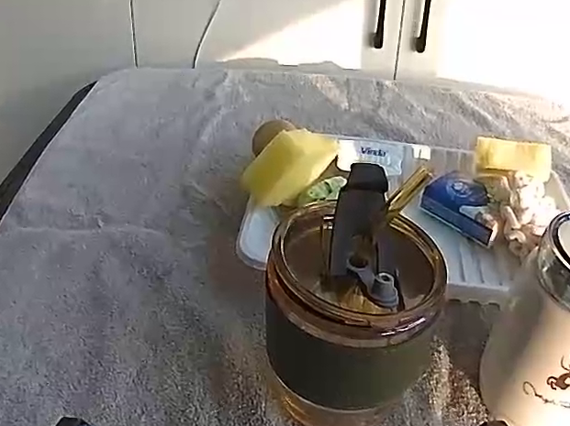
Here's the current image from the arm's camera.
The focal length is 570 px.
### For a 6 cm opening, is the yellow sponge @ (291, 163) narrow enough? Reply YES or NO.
YES

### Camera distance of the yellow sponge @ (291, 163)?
Around 39.2 cm

